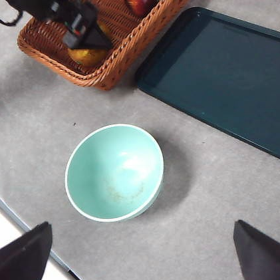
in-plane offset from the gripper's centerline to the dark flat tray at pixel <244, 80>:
right: 13 centimetres and up: 2 centimetres
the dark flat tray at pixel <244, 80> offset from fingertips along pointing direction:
31 centimetres
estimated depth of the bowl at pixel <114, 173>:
40 centimetres
